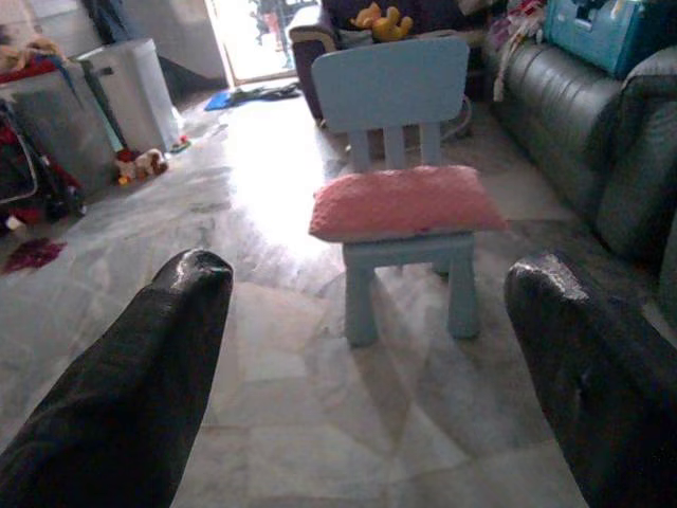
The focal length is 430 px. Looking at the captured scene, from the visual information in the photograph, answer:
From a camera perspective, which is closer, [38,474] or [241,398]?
[38,474]

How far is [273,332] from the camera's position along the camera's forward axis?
1.18 meters

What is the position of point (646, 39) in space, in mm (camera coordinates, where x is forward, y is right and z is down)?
(1015, 709, -499)

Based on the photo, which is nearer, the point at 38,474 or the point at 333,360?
the point at 38,474

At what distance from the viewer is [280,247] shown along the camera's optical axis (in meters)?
1.50

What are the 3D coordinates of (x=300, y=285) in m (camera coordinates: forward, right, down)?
(1.325, -0.131, 0.099)

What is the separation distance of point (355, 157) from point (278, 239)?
550mm

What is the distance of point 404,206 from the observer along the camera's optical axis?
938mm

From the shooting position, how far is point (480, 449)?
861 mm

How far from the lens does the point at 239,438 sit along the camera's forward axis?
942mm

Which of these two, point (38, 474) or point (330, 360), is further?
point (330, 360)

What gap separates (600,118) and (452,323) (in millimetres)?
637

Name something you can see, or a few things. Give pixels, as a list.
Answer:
- grey bin (127, 90)

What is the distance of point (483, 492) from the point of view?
31.62 inches

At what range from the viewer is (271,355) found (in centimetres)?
111.9

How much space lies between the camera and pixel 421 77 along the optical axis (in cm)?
100.1

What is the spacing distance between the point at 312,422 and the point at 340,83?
77.5 centimetres

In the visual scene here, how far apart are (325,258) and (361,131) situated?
480 millimetres
